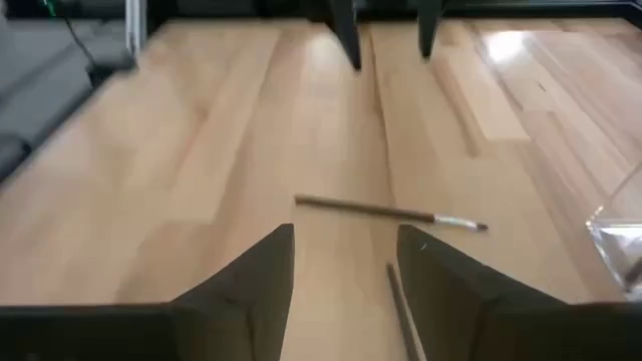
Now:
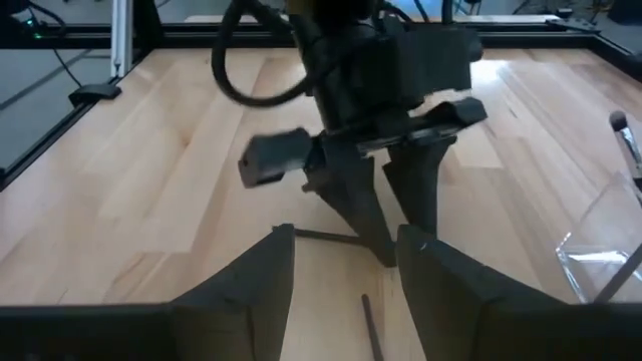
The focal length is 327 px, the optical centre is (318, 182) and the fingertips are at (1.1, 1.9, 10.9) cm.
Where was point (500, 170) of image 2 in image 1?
[526, 143]
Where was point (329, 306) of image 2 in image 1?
[353, 274]
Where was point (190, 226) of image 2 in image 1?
[212, 197]
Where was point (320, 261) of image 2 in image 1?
[342, 228]
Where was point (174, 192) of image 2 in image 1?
[194, 164]
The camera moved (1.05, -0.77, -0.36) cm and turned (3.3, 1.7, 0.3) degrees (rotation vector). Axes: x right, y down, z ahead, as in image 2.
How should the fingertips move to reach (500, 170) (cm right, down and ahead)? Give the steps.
Match in image 1: (526, 143)
Lens distortion: small, but the parallax is too slight for a reliable depth
Depth by eye: about 30.8 cm
Right of the camera: about 17.3 cm
Down from the camera: about -1.1 cm
From the fingertips = (right, down, depth) - fingertips = (17.3, -1.1, 30.8) - (1.1, 1.9, 10.9) = (16.2, -3.0, 19.9) cm
Between the fingers? no
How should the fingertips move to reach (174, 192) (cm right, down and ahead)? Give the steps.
Match in image 1: (194, 164)
Lens distortion: small
Corrected for the turn = (194, 164) rotated by (-3.3, -1.7, -0.3) degrees = (183, 183)
Shift in x = 183 - 174 = 9 px, too small to triangulate
Depth by eye: about 29.1 cm
Right of the camera = (x - centre x) * depth / focal length = (174 - 318) * 29.1 / 327 = -12.8 cm
Down from the camera = (y - centre y) * depth / focal length = (192 - 182) * 29.1 / 327 = 0.9 cm
From the fingertips = (right, down, depth) - fingertips = (-12.8, 0.9, 29.1) - (1.1, 1.9, 10.9) = (-13.9, -1.0, 18.2) cm
Between the fingers? no
